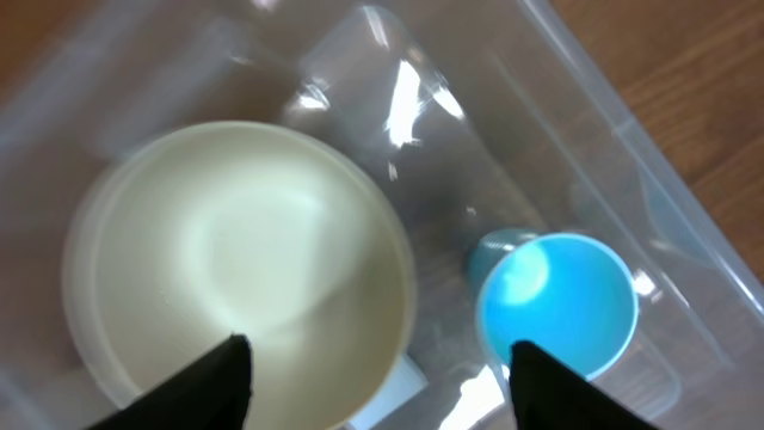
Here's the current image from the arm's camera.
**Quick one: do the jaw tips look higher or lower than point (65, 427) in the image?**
Higher.

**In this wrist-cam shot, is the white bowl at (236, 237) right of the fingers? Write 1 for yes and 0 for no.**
0

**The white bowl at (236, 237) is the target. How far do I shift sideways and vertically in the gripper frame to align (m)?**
Left 0.093 m, down 0.048 m.

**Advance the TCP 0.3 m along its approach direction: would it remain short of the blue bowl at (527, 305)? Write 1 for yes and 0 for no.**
0

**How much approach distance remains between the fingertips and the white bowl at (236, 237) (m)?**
0.144 m.

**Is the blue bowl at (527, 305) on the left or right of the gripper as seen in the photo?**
Right.

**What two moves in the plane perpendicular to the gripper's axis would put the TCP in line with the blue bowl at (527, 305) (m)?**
Right 0.092 m, down 0.087 m.

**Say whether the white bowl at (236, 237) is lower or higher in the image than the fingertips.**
Higher.

